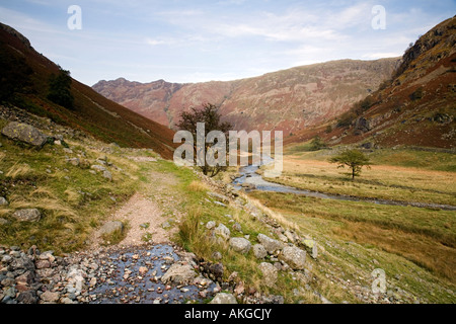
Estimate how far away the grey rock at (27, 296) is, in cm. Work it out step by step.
Edges: (16, 297), (37, 296)
True size ≈ 37.4 cm
Apparent size = sqrt((37 - 16)^2 + (297 - 296)^2) = 21 px
Focal length ≈ 200 px
Distance = focal length * true size / apparent size = 200 * 37.4 / 21 = 356.2 cm
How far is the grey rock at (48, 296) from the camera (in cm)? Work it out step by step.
Edges: (39, 296), (59, 297)
True size ≈ 38.7 cm
Apparent size = sqrt((59 - 39)^2 + (297 - 296)^2) = 20 px
Distance = focal length * true size / apparent size = 200 * 38.7 / 20 = 387.0 cm
